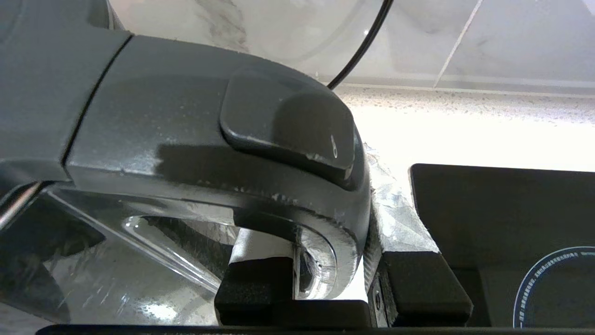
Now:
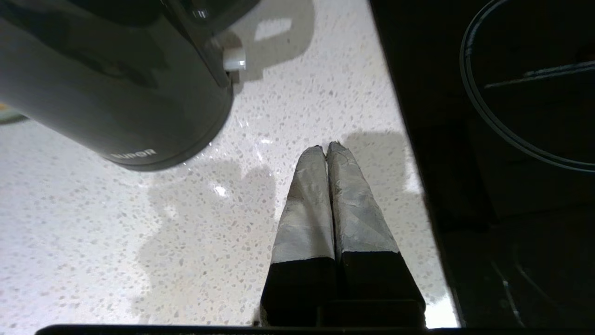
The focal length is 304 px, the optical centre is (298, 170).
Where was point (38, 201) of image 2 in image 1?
out of view
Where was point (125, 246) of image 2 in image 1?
out of view
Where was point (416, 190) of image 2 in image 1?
out of view
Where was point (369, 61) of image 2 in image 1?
hidden
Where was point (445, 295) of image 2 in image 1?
out of view
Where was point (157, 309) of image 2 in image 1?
out of view
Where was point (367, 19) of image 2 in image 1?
hidden
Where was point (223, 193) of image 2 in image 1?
out of view
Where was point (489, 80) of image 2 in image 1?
out of view
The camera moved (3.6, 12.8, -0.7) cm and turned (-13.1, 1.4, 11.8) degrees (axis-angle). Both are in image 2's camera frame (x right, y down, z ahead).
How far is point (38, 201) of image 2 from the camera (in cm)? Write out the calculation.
In image 1: out of view, so can't triangulate
Depth ~ 26.3 cm
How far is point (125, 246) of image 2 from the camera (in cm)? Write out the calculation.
In image 1: out of view, so can't triangulate
Depth ~ 24.8 cm
